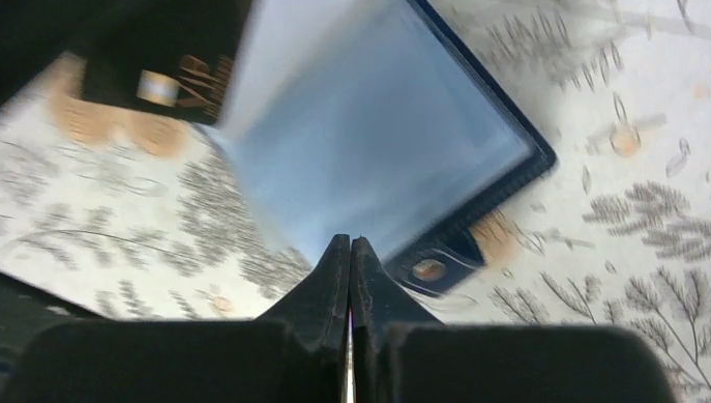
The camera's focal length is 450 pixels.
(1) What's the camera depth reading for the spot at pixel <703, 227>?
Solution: 15.8 cm
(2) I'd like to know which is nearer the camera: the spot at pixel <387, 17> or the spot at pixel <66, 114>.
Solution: the spot at pixel <387, 17>
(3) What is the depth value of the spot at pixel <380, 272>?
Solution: 11.0 cm
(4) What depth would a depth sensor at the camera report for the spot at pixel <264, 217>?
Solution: 19.9 cm
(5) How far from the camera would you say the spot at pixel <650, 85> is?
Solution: 14.9 cm
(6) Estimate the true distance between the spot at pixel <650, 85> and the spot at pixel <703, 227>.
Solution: 5.5 cm
